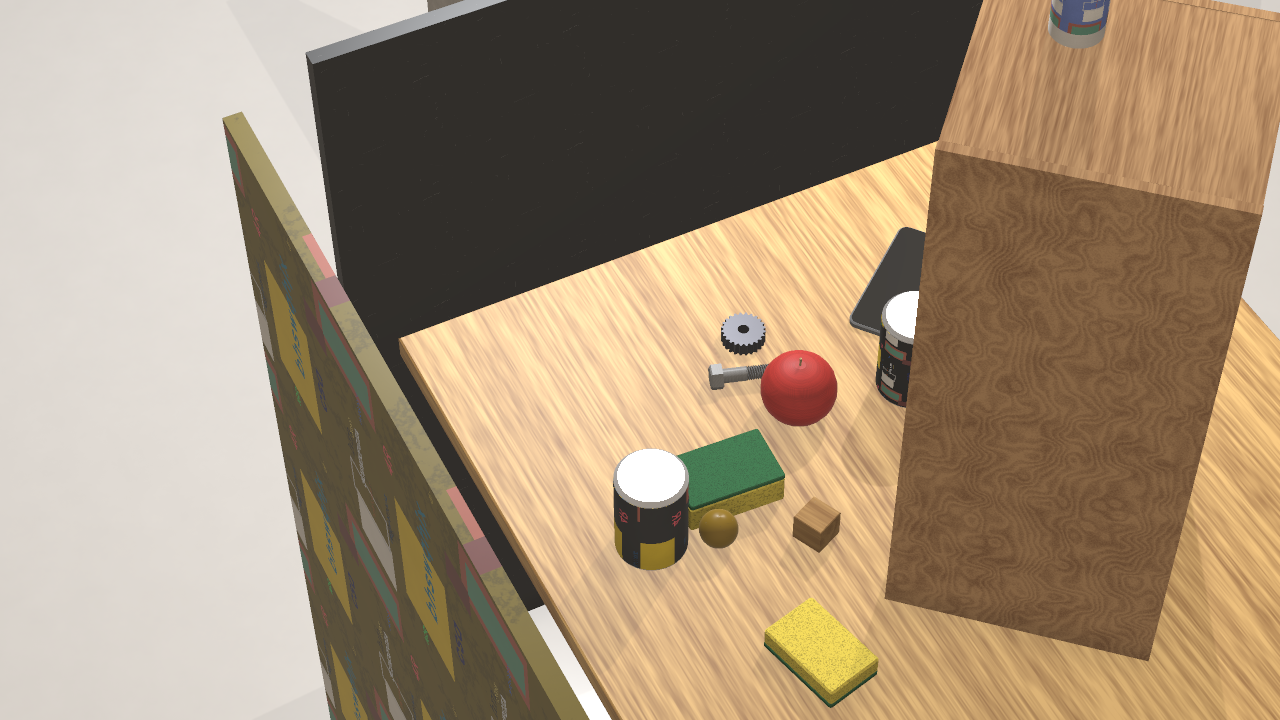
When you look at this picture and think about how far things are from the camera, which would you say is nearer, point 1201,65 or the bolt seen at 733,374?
point 1201,65

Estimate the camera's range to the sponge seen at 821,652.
about 2.45 meters

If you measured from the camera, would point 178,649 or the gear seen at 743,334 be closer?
the gear seen at 743,334

